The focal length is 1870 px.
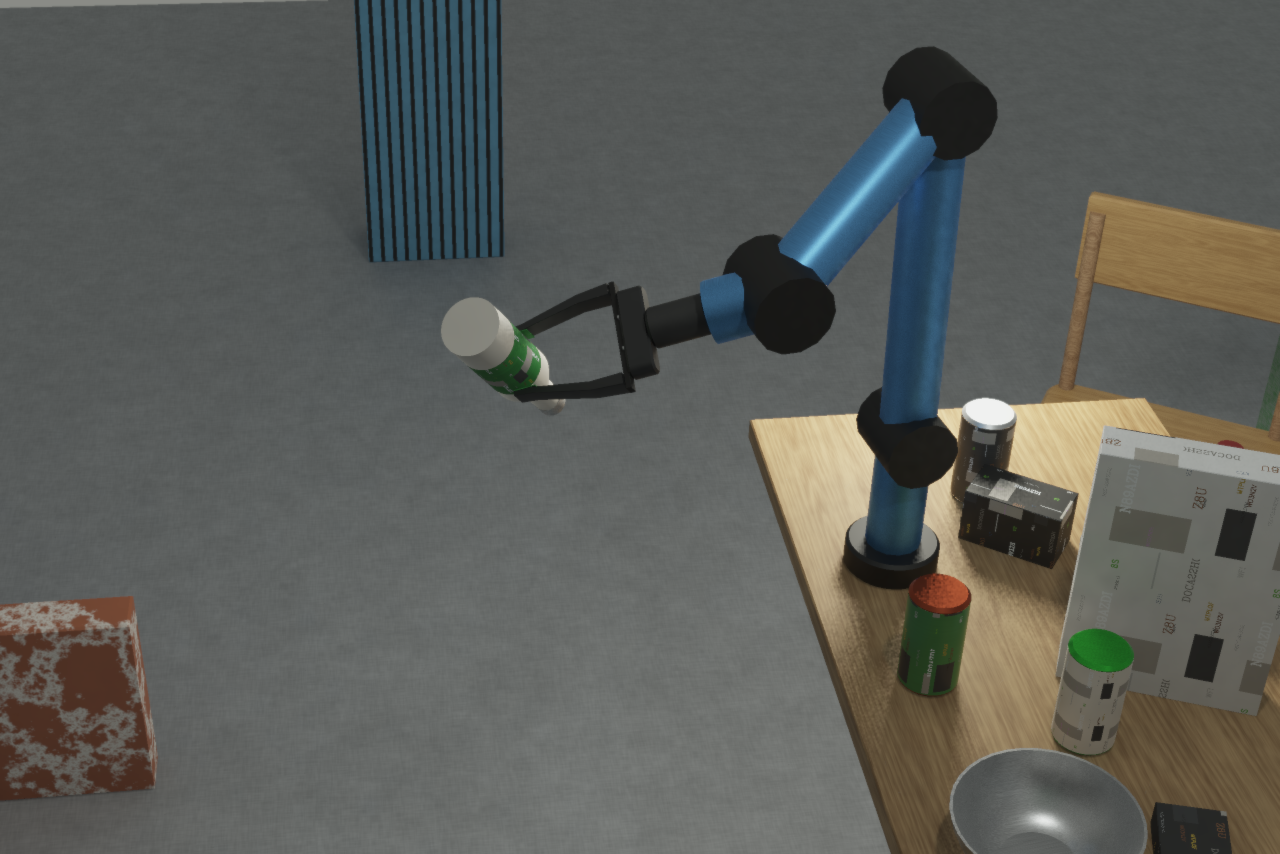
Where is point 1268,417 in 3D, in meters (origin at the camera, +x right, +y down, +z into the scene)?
(1.348, -0.020, 4.004)

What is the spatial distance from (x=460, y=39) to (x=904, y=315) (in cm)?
266.3

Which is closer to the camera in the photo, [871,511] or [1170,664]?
[1170,664]

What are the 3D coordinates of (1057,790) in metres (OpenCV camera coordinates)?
(0.414, 0.360, 1.850)

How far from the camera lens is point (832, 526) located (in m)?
2.25

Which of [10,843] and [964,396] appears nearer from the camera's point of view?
[10,843]

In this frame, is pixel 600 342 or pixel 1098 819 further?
pixel 600 342

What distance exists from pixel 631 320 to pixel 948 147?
35.8cm

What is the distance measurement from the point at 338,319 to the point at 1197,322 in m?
2.10

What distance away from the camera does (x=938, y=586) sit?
6.454 ft

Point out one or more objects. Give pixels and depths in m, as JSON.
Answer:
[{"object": "bottle", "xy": [496, 350], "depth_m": 1.785}]

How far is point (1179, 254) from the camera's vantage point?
10.615 ft

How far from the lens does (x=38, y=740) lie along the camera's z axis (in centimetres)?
306.9

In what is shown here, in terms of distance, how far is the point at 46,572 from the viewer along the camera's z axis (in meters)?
3.65

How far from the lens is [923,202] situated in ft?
6.24

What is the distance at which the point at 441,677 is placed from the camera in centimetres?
342.4

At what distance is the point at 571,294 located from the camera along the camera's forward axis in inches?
181.68

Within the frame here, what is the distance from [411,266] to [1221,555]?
3.09 metres
